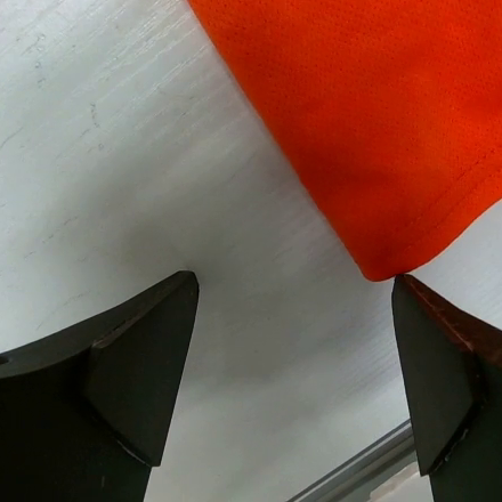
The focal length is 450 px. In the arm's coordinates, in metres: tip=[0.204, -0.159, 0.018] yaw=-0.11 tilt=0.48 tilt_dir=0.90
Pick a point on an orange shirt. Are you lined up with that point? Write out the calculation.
Orange shirt: at (420, 84)
Spot straight below the gripper: (287, 270)
Gap right in the picture ~ 0.042 m
Gap up in the picture ~ 0.061 m
Picture right, in the arm's axes = (cos(yaw), sin(yaw)) = (cos(-0.11), sin(-0.11)) = (0.994, -0.110)
Picture up, in the arm's axes = (-sin(yaw), cos(yaw)) = (0.110, 0.994)
Move = gap right * picture right + gap up * picture up = 0.042 * (0.994, -0.110) + 0.061 * (0.110, 0.994) = (0.048, 0.056) m
Goal = tip + move = (0.204, -0.159) + (0.048, 0.056) = (0.252, -0.103) m
Length of the move = sqrt(0.048**2 + 0.056**2) = 0.074 m
Lined up (within 0.02 m)? 0.074 >= 0.02, so no
